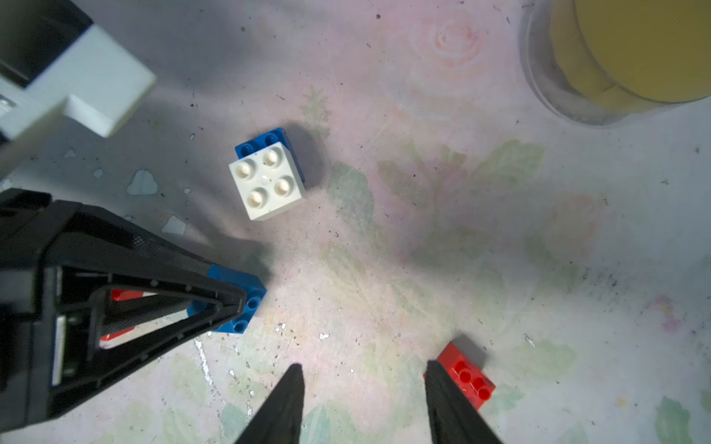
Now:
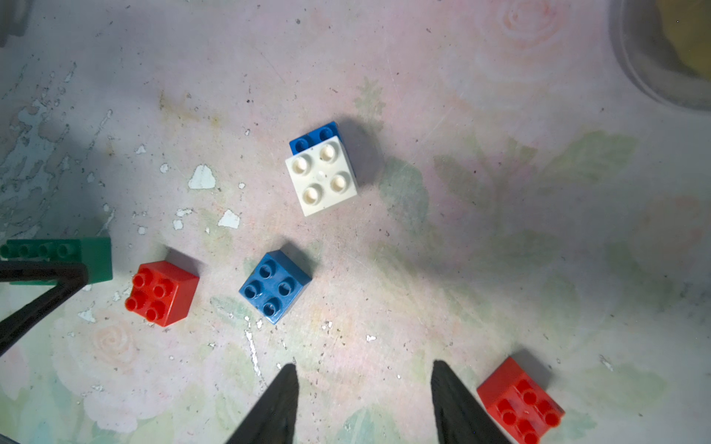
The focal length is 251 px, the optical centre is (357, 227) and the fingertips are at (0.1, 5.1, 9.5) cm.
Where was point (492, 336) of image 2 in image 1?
[435, 324]
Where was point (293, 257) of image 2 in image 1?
[244, 261]
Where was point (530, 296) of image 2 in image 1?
[466, 286]
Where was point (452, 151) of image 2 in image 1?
[394, 157]
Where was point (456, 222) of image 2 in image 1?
[400, 222]
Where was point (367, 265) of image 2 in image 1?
[318, 266]
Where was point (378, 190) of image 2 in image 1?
[326, 193]
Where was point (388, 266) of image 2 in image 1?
[338, 266]
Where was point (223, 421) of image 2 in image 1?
[172, 437]
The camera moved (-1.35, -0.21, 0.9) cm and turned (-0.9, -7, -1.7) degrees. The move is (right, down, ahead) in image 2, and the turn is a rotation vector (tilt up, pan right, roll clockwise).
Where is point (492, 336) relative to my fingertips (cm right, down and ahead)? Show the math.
Same point in image 1: (435, 324)
Lens distortion: small
Corrected for the turn = (435, 324) rotated by (0.9, 7, 1.7) degrees = (466, 327)
Shift in x = 466 − 492 = -26 px
Pixels from centre = 466 − 357 = 109 px
Depth = (focal length × move right − pixels from centre × move ahead) ÷ shift = (251 × (-1.35) − 109 × 0.9) ÷ (-26) = (-338.85 − 98.1) ÷ (-26) = -436.95 ÷ (-26) = 16.8 cm
Right of the camera ≈ 9.1 cm
Down from the camera ≈ 6.8 cm
Offset = (right, down, depth) − fingertips = (9.1, 6.8, 16.8) − (0.1, 5.1, 9.5) = (9.0, 1.7, 7.3) cm
If I closed now, would that point be between the fingertips? no
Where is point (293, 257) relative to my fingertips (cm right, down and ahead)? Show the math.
Same point in image 1: (244, 261)
Lens distortion: small
Corrected for the turn = (244, 261) rotated by (0.9, 7, 1.7) degrees = (278, 253)
Shift in x = 278 − 293 = -15 px
Pixels from centre = 278 − 357 = -79 px
Depth = (focal length × move right − pixels from centre × move ahead) ÷ shift = (251 × (-1.35) − (-79) × 0.9) ÷ (-15) = (-338.85 − (-71.1)) ÷ (-15) = -267.75 ÷ (-15) = 17.9 cm
Right of the camera = (x − centre x) × depth ÷ focal length = (293 − 357) × 17.9 ÷ 251 = -4.6 cm
Down from the camera = (y − centre y) × depth ÷ focal length = (257 − 227) × 17.9 ÷ 251 = 2.1 cm
Offset = (right, down, depth) − fingertips = (-4.6, 2.1, 17.9) − (0.1, 5.1, 9.5) = (-4.7, -3.0, 8.4) cm
If I closed now, would that point be between the fingertips? no
